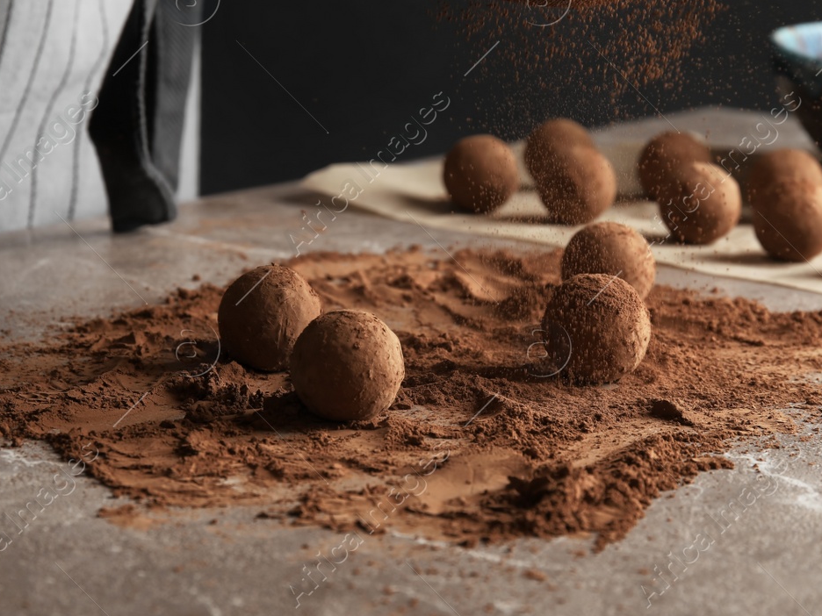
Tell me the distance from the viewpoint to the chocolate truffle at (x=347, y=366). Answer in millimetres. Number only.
389
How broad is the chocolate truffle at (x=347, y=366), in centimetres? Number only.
2.6
